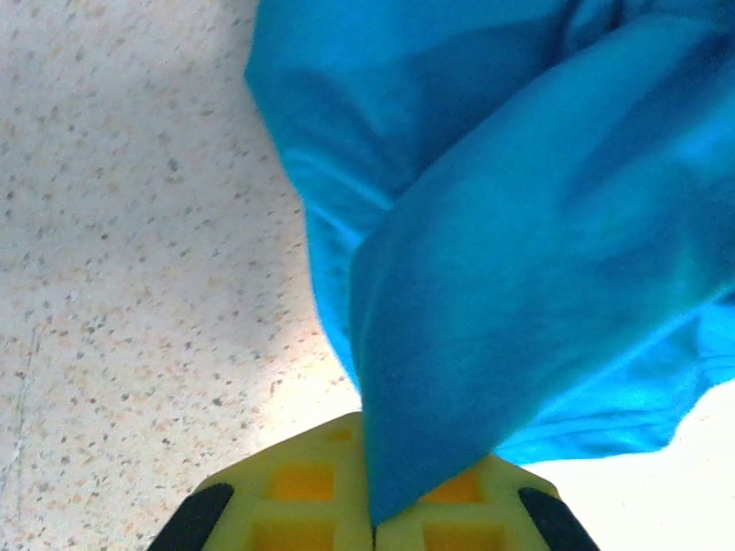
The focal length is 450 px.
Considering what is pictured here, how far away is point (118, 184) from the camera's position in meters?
0.186

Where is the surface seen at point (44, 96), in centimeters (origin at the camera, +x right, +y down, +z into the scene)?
(-13.1, -7.2, 17.9)

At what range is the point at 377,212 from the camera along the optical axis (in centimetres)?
17.1

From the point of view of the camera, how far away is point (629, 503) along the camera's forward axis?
23.8 centimetres

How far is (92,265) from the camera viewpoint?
18.6 cm

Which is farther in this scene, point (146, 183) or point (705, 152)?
point (146, 183)

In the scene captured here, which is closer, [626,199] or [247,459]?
[247,459]

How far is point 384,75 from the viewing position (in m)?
0.166

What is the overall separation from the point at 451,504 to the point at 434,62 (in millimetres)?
158

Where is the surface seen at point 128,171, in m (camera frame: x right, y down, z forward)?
(-0.100, -0.043, 0.186)

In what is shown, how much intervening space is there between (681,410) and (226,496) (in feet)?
0.671

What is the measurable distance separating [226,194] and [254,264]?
32 mm

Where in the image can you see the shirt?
(517, 230)

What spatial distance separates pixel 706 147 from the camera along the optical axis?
0.477ft

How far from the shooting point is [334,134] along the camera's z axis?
0.552 ft

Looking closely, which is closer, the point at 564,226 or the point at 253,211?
the point at 564,226

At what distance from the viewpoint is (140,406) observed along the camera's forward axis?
0.634 ft

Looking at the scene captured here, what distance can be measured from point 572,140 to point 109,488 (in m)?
0.228
